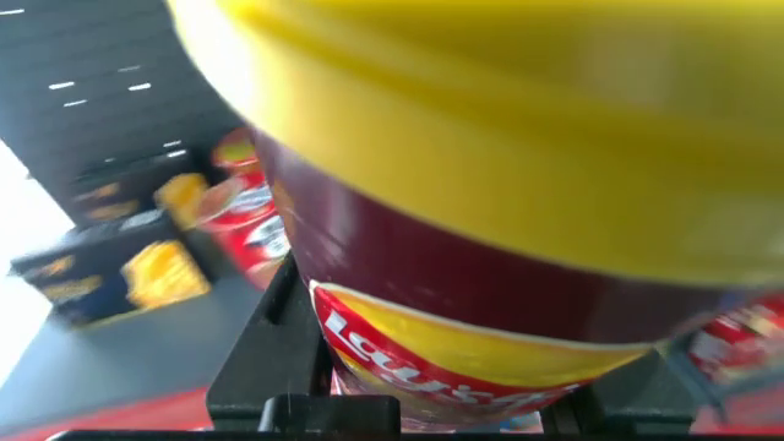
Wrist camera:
Operator: Let me know the length of the box at pixel 118,270. No need to be exact.
Robot: 6 inches
